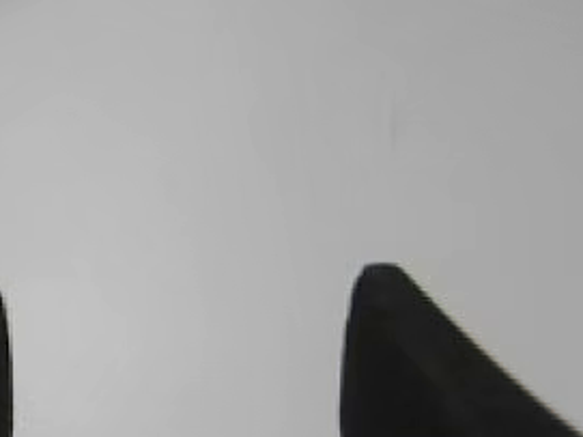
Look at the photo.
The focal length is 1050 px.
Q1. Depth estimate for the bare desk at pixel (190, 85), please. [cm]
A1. 43.4 centimeters.

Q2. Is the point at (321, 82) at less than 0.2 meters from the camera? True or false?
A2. False.

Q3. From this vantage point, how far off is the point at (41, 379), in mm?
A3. 362 millimeters.

